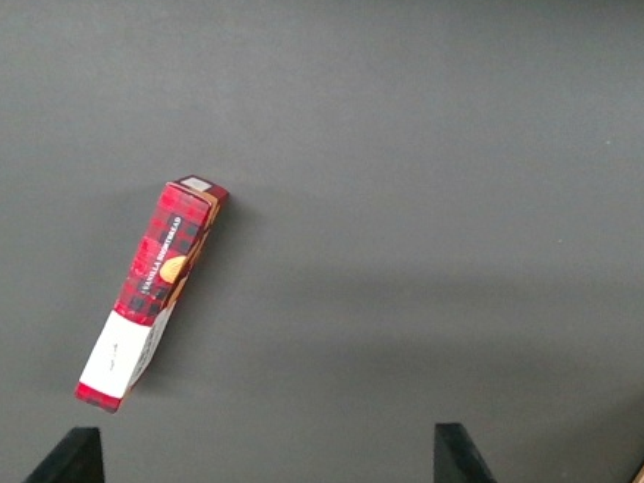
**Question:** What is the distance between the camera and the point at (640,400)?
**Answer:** 607 mm

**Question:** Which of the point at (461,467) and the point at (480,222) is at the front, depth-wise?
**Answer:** the point at (461,467)

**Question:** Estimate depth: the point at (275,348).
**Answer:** 582 mm

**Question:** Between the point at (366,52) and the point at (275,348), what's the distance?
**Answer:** 304 mm

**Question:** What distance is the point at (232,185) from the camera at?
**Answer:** 549 mm

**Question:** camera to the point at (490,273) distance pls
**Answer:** 576 mm

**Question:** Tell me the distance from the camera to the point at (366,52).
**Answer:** 532 mm

